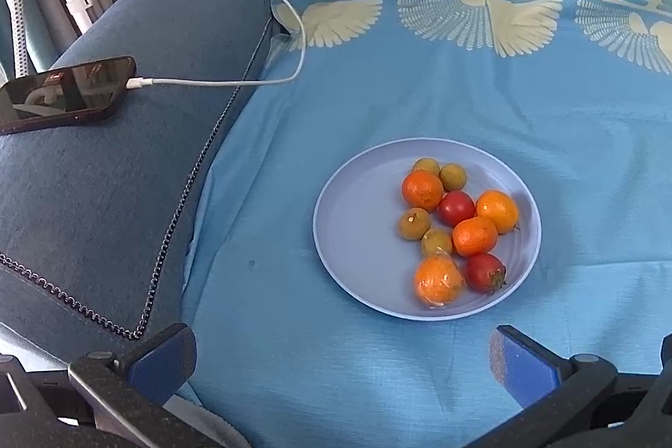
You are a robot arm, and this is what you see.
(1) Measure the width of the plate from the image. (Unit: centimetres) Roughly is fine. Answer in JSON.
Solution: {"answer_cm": 20}
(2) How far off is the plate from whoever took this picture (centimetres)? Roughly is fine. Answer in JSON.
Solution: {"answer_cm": 39}
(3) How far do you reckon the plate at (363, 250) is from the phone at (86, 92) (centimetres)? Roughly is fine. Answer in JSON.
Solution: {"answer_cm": 28}
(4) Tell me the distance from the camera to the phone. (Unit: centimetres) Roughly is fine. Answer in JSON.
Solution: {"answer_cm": 33}
